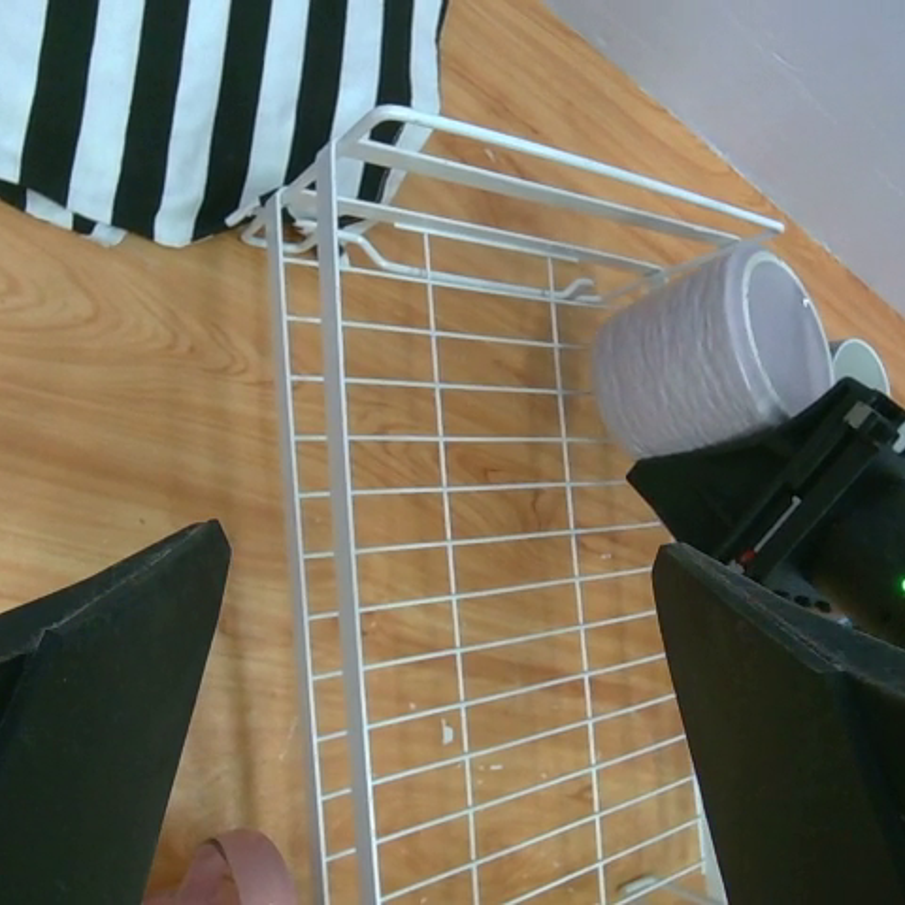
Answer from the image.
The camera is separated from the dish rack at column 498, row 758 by 427 millimetres.
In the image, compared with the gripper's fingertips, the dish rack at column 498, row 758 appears lower.
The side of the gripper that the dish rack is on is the right.
